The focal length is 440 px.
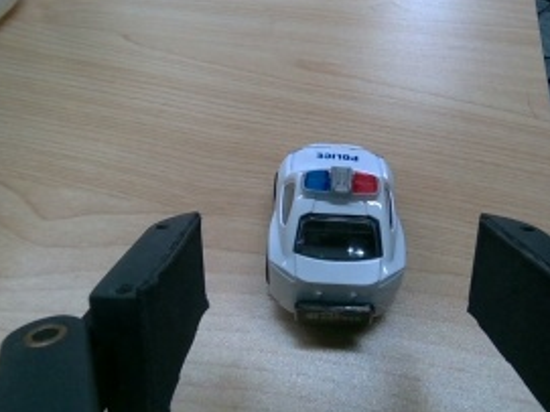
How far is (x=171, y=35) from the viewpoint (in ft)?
0.752

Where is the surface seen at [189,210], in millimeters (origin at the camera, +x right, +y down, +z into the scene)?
(-31, 2, 166)

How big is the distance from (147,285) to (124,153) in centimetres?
12.6

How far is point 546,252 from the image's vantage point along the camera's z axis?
7.7 centimetres

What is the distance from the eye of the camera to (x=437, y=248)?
152 millimetres

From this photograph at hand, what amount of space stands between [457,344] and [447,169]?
0.232 ft

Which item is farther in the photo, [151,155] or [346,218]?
[151,155]

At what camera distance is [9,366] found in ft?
0.199

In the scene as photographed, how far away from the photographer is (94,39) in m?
0.229

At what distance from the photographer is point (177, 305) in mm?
81

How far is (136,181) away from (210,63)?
74 millimetres

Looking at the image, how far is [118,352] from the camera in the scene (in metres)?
0.069

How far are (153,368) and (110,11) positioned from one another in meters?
0.227

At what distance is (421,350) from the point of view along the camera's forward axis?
132 mm

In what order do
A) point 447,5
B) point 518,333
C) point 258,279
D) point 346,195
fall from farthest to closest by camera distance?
point 447,5 → point 258,279 → point 346,195 → point 518,333

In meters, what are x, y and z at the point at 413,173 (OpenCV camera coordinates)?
(0.055, -0.013, 0.172)

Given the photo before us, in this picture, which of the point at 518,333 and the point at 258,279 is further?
the point at 258,279

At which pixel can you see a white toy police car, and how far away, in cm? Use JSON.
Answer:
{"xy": [337, 228], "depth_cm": 12.3}
